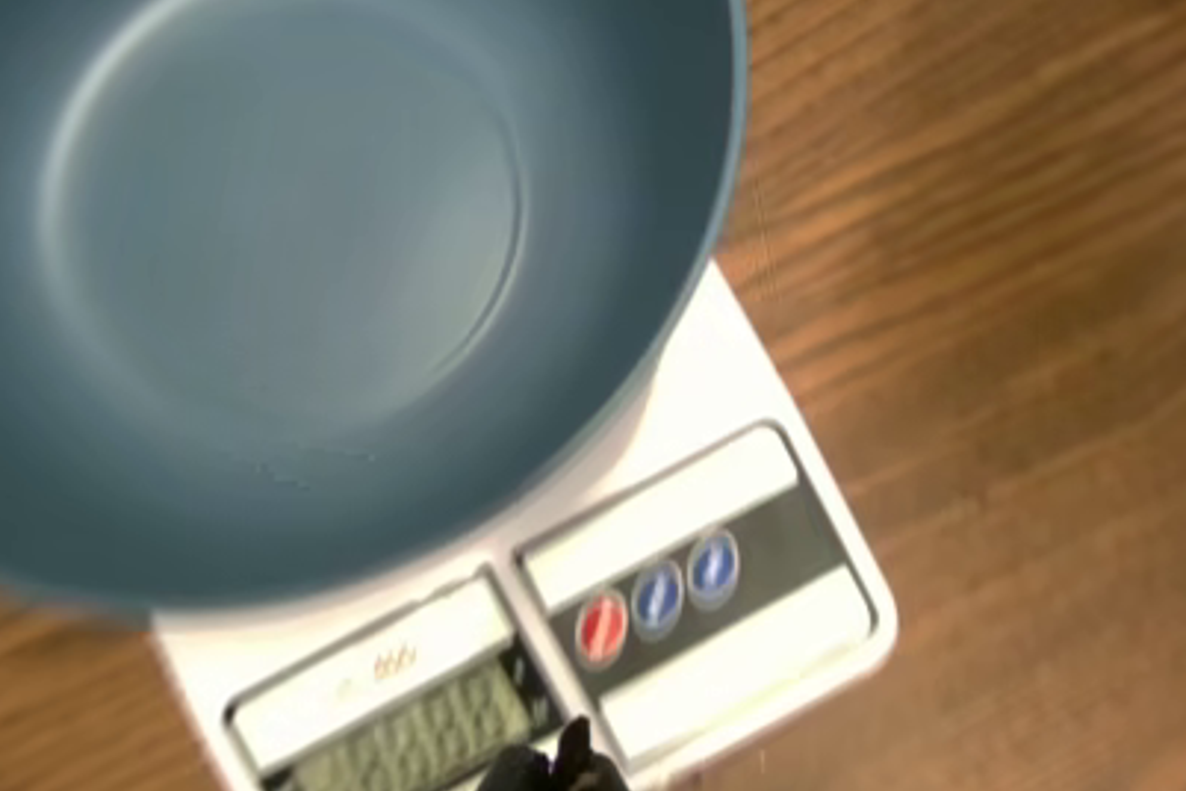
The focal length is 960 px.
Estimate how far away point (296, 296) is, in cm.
20.5
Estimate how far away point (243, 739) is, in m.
0.21
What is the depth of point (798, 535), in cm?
21.8
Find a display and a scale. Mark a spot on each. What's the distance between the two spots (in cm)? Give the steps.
Display: at (423, 745), depth: about 21.3 cm
Scale: at (665, 603), depth: about 21.6 cm
Gap across the image: about 6.2 cm
Depth gap = 21.6 - 21.3 = 0.3 cm
Distance = sqrt(gap across the image^2 + depth gap^2) = sqrt(6.2^2 + 0.3^2) = 6.2 cm
